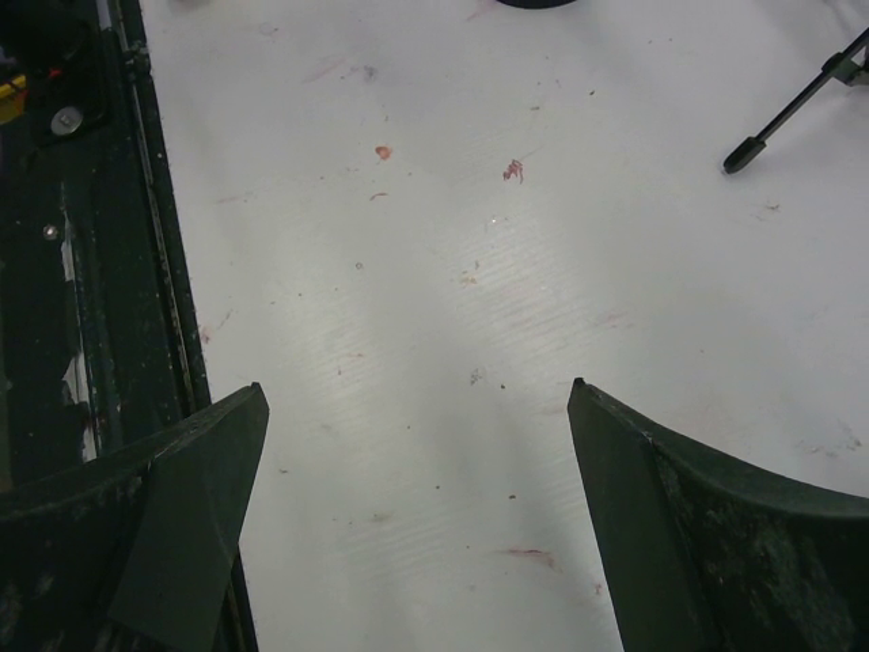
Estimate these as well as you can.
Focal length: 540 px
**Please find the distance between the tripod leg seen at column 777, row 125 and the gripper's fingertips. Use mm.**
276

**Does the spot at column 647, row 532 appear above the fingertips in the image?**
no

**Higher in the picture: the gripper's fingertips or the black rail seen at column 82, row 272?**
the black rail seen at column 82, row 272

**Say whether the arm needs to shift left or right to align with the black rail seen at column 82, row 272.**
left

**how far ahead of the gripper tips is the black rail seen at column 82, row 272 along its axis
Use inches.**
8.0

